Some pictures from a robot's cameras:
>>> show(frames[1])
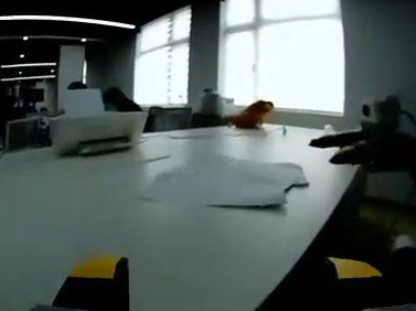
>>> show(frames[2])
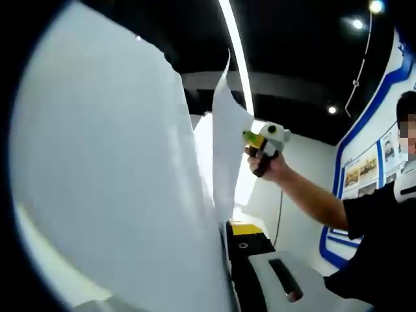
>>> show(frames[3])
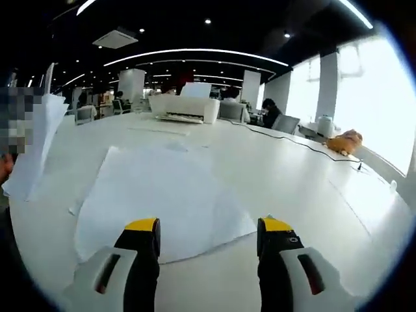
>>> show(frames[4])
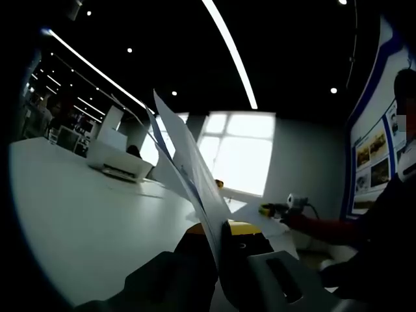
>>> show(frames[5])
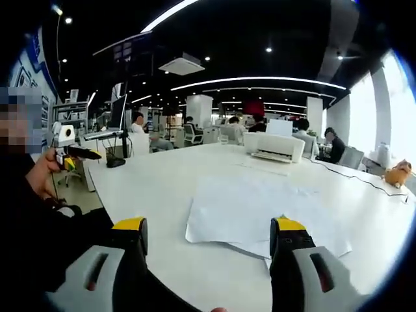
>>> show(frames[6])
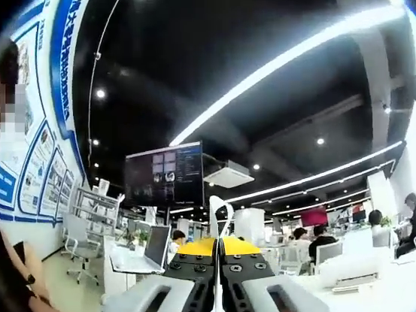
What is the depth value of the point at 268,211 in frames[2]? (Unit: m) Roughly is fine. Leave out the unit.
2.1
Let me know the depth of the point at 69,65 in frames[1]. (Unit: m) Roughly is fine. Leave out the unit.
4.6
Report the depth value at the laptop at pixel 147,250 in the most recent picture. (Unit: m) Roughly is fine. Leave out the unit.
0.8
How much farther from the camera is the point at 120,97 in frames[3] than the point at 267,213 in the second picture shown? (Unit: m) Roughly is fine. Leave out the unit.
0.9
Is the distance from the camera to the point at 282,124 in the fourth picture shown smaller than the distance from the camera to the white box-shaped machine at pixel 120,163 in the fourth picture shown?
no
